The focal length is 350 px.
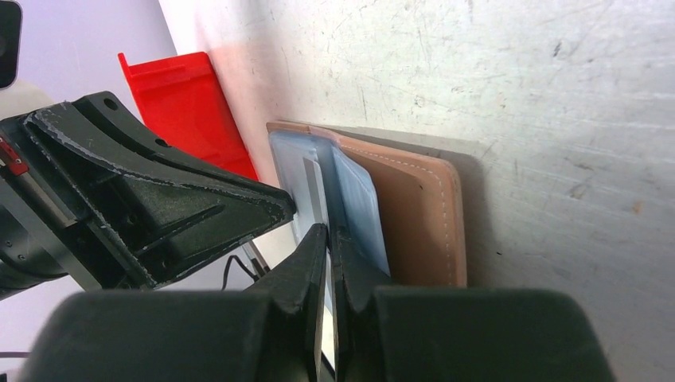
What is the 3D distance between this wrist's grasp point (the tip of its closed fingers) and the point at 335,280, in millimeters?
64

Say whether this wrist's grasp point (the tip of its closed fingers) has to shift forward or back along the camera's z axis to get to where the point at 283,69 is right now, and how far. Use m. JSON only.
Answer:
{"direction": "forward", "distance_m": 0.024}

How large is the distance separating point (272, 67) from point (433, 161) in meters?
0.131

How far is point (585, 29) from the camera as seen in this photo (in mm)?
53

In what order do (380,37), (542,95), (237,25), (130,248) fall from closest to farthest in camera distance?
(542,95) < (380,37) < (130,248) < (237,25)

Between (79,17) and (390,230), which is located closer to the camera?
(390,230)

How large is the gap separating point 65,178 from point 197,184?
5.6 centimetres

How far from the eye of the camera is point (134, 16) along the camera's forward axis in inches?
23.59

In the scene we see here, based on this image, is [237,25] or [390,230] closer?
[390,230]

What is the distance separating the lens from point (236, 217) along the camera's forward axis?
184mm

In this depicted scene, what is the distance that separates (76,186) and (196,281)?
0.729 meters

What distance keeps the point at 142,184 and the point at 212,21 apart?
0.564 feet

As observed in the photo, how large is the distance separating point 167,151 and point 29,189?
0.060 metres

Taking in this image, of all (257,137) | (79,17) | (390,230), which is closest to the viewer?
(390,230)

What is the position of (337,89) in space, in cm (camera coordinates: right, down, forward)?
(0.1, -3.8, 13.1)

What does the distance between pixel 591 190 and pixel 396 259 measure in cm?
7.2

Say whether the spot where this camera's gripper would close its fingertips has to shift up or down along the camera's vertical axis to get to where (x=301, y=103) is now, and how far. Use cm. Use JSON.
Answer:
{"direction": "up", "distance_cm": 6.1}

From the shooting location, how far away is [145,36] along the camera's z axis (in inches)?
24.22

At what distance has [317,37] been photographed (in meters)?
0.130

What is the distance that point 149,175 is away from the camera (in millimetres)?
163

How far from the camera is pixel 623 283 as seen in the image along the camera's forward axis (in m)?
0.061

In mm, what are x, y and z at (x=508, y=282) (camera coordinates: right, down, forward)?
(44, 23, 86)

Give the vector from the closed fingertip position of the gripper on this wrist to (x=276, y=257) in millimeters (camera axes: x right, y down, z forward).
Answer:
(-69, 65, 281)

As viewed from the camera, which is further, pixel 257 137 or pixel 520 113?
pixel 257 137

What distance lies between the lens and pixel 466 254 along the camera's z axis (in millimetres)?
97

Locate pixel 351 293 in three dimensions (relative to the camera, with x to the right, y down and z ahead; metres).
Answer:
(0.004, 0.023, 0.077)

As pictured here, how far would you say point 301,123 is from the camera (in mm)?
177
